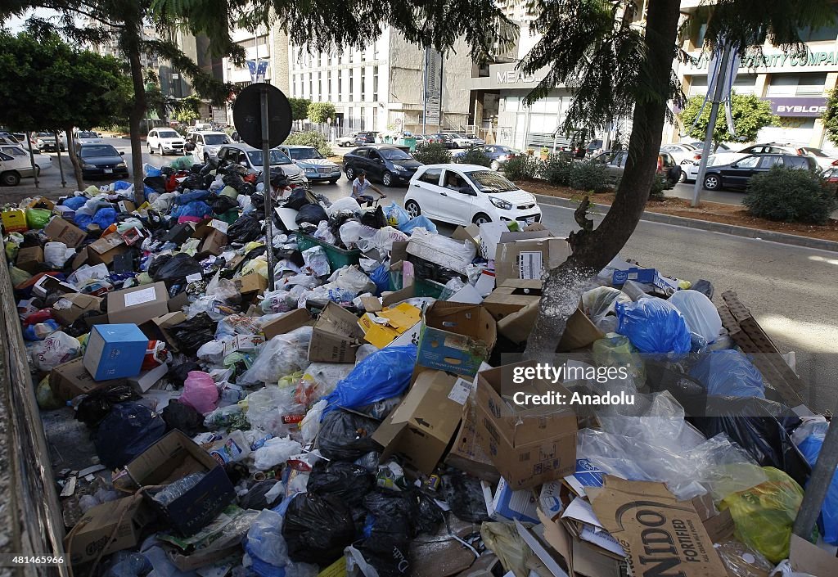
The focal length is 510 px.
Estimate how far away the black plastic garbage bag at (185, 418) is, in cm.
378.7
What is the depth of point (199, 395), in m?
4.062
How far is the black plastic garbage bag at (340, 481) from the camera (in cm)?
283.2
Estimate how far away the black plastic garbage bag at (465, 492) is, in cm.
285.0
